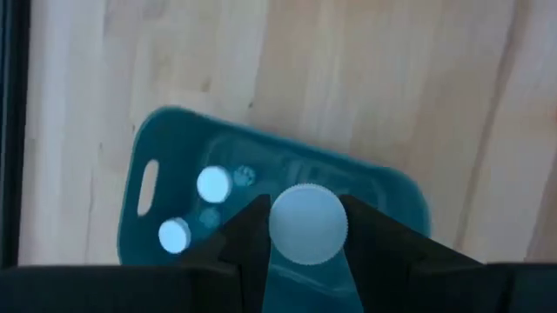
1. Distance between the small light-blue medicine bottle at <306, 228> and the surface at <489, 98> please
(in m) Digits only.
0.200
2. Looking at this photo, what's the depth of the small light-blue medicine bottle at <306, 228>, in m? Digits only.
0.089
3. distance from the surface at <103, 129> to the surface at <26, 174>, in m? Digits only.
0.142
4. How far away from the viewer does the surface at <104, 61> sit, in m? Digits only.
0.306
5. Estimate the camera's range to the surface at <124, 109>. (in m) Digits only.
0.303
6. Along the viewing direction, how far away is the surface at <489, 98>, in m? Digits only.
0.207
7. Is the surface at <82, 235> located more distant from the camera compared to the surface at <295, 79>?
yes
